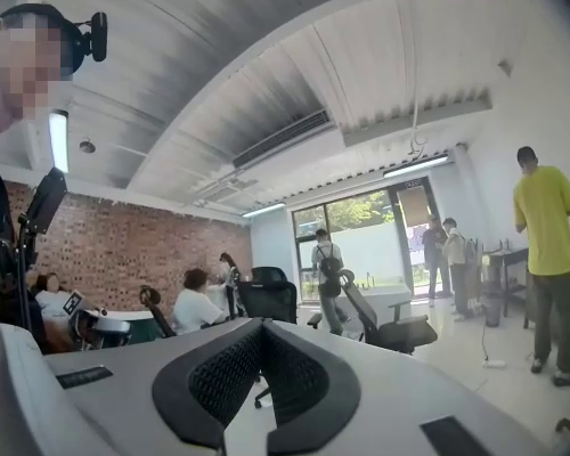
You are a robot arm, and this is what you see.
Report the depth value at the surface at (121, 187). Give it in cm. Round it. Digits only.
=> 322
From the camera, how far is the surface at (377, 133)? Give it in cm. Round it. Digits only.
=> 314
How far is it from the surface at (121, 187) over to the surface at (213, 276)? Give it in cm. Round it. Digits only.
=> 398
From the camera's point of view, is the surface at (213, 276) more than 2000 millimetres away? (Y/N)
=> Y
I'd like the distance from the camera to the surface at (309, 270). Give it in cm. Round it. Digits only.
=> 657
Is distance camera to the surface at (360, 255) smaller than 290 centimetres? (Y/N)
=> N
